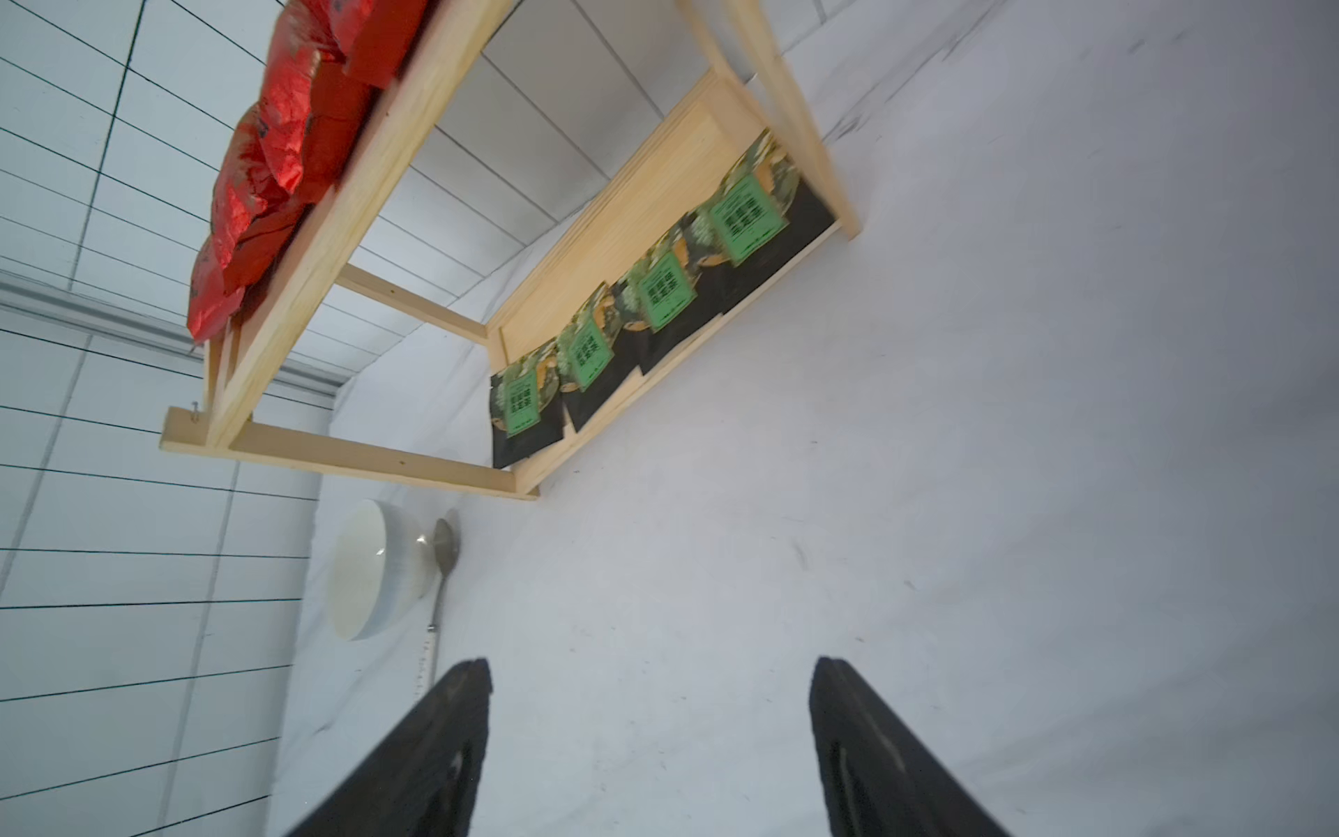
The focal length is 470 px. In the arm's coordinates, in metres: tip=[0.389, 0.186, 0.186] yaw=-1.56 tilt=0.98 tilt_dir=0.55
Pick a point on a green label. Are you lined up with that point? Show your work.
Green label: pixel (746, 219)
Spot straight below the gripper: (873, 633)
Error right in the image: about -0.037 m
Error up in the image: about 0.227 m
Image right, in the arm's axes = (cos(yaw), sin(yaw)) = (cos(-1.56), sin(-1.56)) = (0.011, -1.000)
Image up, in the arm's axes = (-sin(yaw), cos(yaw)) = (1.000, 0.011)
Move = error right * image right + error up * image up = -0.037 * (0.011, -1.000) + 0.227 * (1.000, 0.011) = (0.227, 0.039) m
Target = tip + move = (0.389, 0.186) + (0.227, 0.039) = (0.616, 0.225) m
Distance to move = sqrt(0.227^2 + 0.039^2) = 0.230 m
Lined up (within 0.02 m)? 0.230 >= 0.02, so no
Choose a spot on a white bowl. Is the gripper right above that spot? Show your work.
White bowl: pixel (383, 568)
Spot straight below the gripper: (873, 633)
Error right in the image: about -0.386 m
Error up in the image: about 0.035 m
Image right, in the arm's axes = (cos(yaw), sin(yaw)) = (cos(-1.56), sin(-1.56)) = (0.011, -1.000)
Image up, in the arm's axes = (-sin(yaw), cos(yaw)) = (1.000, 0.011)
Move = error right * image right + error up * image up = -0.386 * (0.011, -1.000) + 0.035 * (1.000, 0.011) = (0.031, 0.386) m
Target = tip + move = (0.389, 0.186) + (0.031, 0.386) = (0.420, 0.572) m
Distance to move = sqrt(0.031^2 + 0.386^2) = 0.387 m
Lined up (within 0.02 m)? 0.387 >= 0.02, so no
